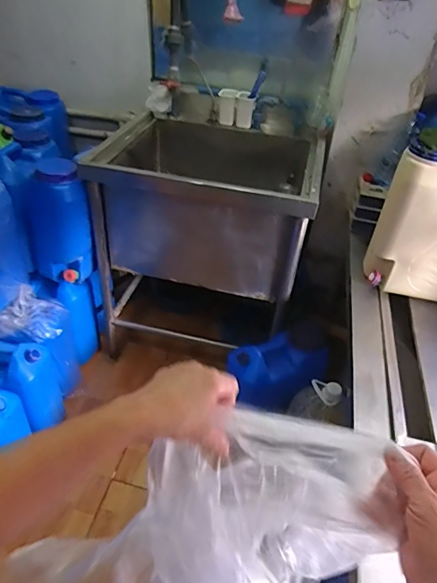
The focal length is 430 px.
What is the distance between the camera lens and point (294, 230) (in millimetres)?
1311

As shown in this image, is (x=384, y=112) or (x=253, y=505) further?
(x=384, y=112)

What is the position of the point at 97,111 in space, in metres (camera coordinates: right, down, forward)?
(-0.592, -0.883, 2.120)

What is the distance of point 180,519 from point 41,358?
1.125m

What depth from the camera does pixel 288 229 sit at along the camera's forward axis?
1.335 m

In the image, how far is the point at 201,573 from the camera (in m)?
0.428

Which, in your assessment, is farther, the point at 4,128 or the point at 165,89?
the point at 165,89

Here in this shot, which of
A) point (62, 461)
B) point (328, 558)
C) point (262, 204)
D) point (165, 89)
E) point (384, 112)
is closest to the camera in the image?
point (62, 461)

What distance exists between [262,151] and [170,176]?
0.589 m

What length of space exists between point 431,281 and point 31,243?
1293 mm

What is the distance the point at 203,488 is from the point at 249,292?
3.781 ft

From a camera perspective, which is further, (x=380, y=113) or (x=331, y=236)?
(x=331, y=236)

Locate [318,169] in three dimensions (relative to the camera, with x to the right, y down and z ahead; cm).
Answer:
(33.1, -40.4, 143.3)

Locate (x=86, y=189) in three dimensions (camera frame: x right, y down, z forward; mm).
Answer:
(-416, -323, 1369)

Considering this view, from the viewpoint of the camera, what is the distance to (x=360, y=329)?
1207 mm

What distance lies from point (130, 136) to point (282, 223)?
27.51 inches

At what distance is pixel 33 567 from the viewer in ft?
1.711

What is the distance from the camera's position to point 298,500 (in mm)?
413

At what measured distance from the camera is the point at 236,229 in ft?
4.688

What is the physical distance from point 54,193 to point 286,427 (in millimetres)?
1173

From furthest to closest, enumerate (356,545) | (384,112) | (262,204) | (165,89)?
(165,89), (384,112), (262,204), (356,545)

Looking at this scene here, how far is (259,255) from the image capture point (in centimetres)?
145.6

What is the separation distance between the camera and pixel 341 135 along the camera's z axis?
1604mm
